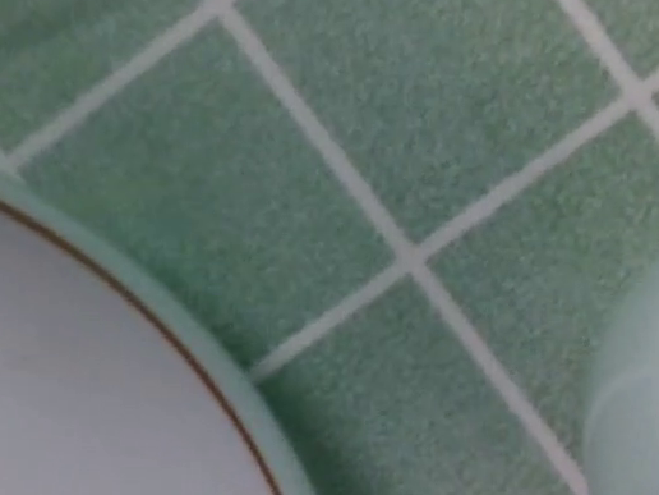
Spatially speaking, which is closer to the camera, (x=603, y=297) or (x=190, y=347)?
(x=190, y=347)

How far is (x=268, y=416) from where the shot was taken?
0.553ft

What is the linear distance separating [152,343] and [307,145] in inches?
1.51

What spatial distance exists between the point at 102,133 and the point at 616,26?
2.95 inches

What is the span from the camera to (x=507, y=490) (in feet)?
0.591

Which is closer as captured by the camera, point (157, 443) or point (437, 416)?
point (157, 443)

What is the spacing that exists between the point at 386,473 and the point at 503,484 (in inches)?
0.71

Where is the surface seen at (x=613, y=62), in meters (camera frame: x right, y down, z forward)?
(0.040, -0.026, 0.176)

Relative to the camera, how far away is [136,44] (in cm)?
16.6

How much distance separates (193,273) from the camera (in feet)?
0.558

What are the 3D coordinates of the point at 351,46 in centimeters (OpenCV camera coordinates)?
(0.3, -2.9, 17.0)

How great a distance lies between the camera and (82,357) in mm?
155

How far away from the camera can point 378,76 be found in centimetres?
17.1

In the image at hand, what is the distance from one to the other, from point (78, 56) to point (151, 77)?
0.036 feet

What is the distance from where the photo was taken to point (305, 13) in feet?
0.554

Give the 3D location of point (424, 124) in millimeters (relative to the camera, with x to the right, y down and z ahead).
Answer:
(14, -18, 173)

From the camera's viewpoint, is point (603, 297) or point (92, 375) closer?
point (92, 375)

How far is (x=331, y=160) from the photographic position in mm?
171

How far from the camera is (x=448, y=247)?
17.5 centimetres

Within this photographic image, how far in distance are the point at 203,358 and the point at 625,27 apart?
77 millimetres
